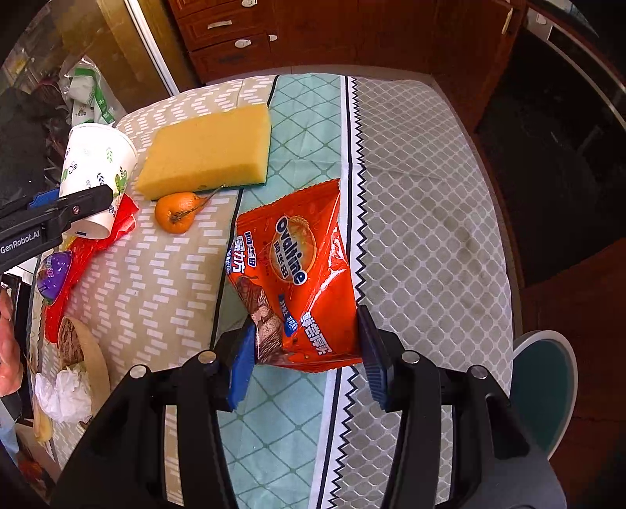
depth at the spot at pixel (303, 64): 36.7 inches
further back: the spot at pixel (407, 76) or the spot at pixel (308, 399): the spot at pixel (407, 76)
range to the spot at pixel (331, 343): 4.0 inches
